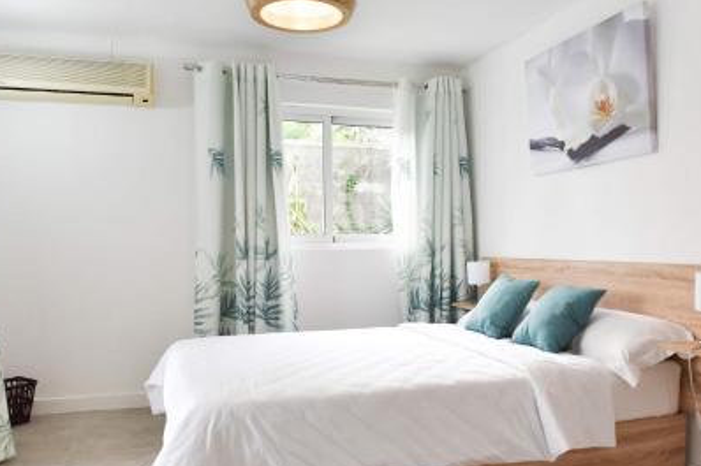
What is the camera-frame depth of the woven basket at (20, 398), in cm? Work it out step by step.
Edges: (19, 375), (25, 423)
Actual span across the view: about 30.2 cm
Span in the image = sqrt((25 - 19)^2 + (423 - 375)^2) = 48 px
Focal length: about 590 px
Distance = focal length * actual span / span in the image = 590 * 30.2 / 48 = 371.2 cm
